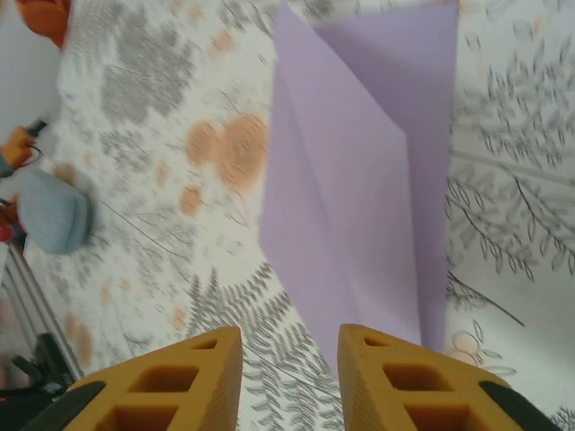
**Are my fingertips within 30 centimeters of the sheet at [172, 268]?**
yes

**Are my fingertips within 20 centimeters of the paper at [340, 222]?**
yes

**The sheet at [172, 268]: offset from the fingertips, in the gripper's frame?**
left 8.2 centimeters, down 7.2 centimeters, forward 13.7 centimeters

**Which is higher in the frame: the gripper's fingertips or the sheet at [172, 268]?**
the sheet at [172, 268]

